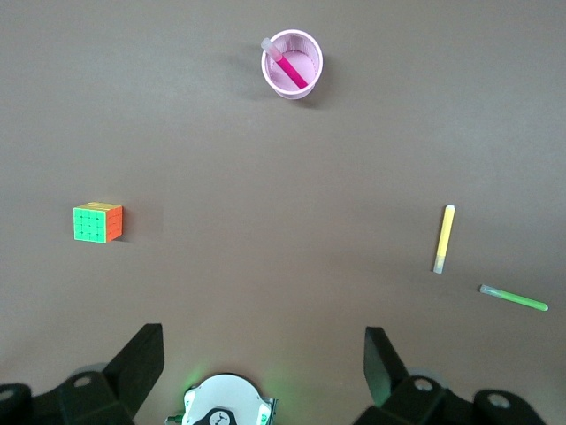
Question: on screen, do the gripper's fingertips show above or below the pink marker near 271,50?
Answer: Below

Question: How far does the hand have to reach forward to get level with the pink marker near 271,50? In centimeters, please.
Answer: Roughly 35.0 centimeters

